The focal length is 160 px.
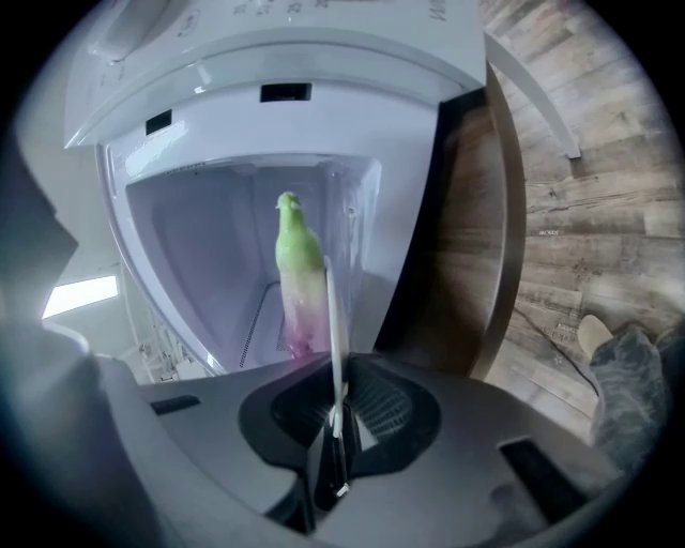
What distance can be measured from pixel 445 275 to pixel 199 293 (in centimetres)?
24.0

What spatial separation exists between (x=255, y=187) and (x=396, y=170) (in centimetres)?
31.0

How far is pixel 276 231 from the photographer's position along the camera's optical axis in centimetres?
34.4

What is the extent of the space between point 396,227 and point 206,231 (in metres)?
0.216

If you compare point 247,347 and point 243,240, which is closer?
point 247,347

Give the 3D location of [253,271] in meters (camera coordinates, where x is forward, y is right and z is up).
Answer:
(0.332, -0.203, -0.002)

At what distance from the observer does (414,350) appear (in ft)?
0.401

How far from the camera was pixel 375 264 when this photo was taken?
0.364 feet

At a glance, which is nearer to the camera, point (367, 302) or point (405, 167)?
point (405, 167)

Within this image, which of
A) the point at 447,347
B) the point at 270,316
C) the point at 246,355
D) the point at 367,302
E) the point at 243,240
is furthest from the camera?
the point at 270,316

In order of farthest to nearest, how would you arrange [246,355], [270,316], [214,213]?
[270,316], [246,355], [214,213]

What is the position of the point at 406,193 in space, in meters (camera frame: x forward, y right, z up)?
(0.085, 0.036, 0.045)

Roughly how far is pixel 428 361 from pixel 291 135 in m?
0.166

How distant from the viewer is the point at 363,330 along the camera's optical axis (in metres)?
0.152

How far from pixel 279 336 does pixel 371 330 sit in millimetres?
231

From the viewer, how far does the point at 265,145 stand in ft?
0.205

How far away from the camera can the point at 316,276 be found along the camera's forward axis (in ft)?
0.351

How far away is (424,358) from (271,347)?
10.57 inches

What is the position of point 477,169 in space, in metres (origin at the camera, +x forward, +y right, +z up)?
(0.063, 0.071, 0.054)

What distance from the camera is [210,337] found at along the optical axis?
0.521 ft

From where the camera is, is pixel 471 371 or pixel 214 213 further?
pixel 214 213

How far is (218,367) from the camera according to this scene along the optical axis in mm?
175

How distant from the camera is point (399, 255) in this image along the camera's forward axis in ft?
0.356
